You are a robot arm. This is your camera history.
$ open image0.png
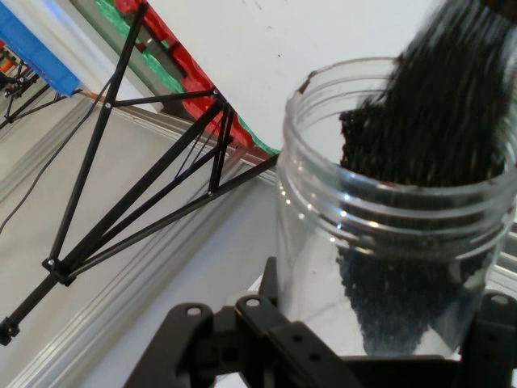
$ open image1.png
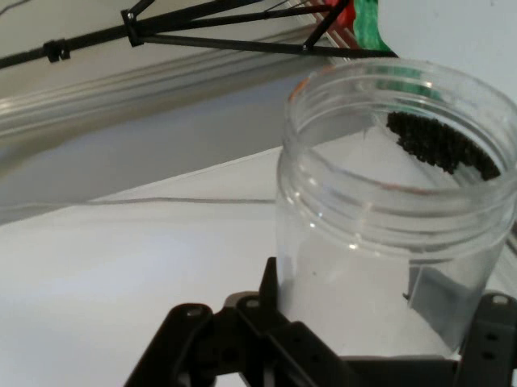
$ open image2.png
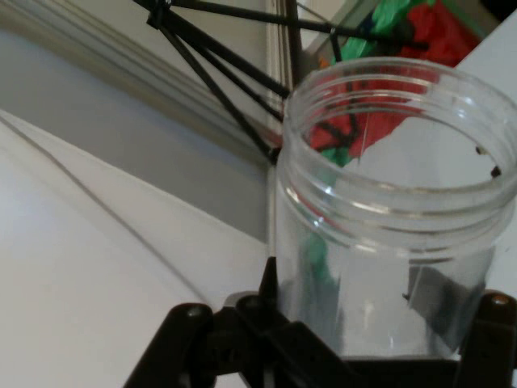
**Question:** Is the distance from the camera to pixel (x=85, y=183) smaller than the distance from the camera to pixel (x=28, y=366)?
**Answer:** nope

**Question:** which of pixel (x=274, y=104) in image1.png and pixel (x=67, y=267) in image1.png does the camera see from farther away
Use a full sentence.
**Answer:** Comparing pixel (x=274, y=104) in image1.png with pixel (x=67, y=267) in image1.png, the object at greater depth is pixel (x=274, y=104) in image1.png.

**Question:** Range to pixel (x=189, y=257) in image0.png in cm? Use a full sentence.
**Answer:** In camera coordinates, pixel (x=189, y=257) in image0.png has a depth of 113.1 cm.

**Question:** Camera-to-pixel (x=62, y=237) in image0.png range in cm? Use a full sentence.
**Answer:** Pixel (x=62, y=237) in image0.png has a depth from the camera of 90.5 cm.

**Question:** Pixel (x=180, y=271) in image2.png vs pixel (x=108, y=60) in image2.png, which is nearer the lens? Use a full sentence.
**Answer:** Looking at pixel (x=180, y=271) in image2.png and pixel (x=108, y=60) in image2.png, what sits nearer the lens is pixel (x=180, y=271) in image2.png.

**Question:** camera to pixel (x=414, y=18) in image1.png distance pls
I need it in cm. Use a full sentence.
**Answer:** The range from the camera to pixel (x=414, y=18) in image1.png is 72.5 cm.

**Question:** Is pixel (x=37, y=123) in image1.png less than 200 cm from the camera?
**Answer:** yep

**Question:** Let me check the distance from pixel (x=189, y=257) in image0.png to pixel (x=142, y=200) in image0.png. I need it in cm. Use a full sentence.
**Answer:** The estimated distance from pixel (x=142, y=200) in image0.png to pixel (x=189, y=257) in image0.png is 38.7 cm.

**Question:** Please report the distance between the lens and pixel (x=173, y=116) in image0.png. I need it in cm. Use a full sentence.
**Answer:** The estimated depth of pixel (x=173, y=116) in image0.png from the camera is 168.9 cm.

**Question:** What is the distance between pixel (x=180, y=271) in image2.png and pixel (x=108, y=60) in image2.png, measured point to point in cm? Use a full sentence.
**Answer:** In the real scene, pixel (x=180, y=271) in image2.png and pixel (x=108, y=60) in image2.png are separated by 51.1 cm, point to point.

